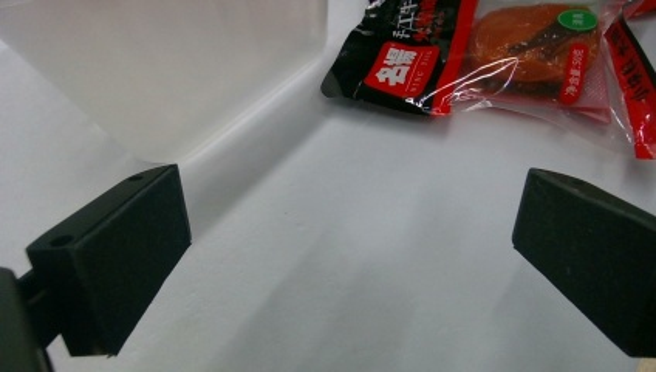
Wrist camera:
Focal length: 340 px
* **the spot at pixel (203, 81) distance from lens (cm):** 15
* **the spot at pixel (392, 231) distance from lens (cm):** 14
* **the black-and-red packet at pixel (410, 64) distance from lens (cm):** 18
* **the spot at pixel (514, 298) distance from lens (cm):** 13
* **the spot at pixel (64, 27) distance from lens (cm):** 10
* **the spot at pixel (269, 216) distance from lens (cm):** 15
